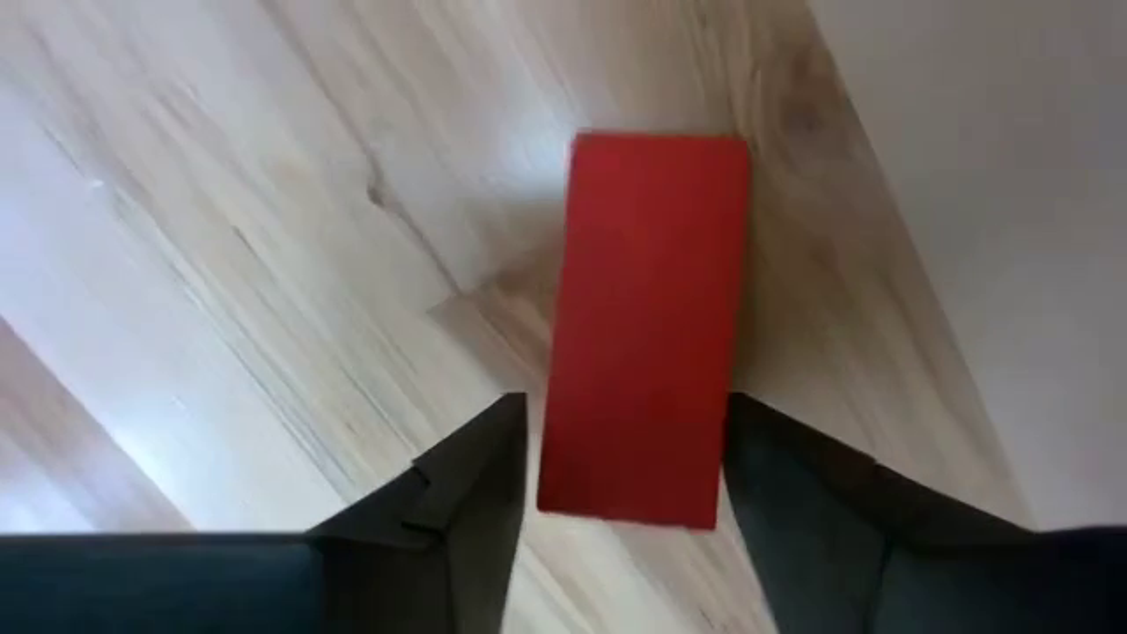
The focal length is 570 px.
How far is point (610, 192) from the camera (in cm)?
9.2
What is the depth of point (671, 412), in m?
0.091
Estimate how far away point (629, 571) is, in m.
0.129
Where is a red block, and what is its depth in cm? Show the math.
Pixel: (659, 187)
Opposite edges: (625, 518), (664, 136)
Size in the image = sqrt((664 - 625)^2 + (518 - 136)^2) = 384 px
Real size ≈ 6.2 cm
Distance = focal length * real size / size in the image = 570 * 6.2 / 384 = 9.2 cm
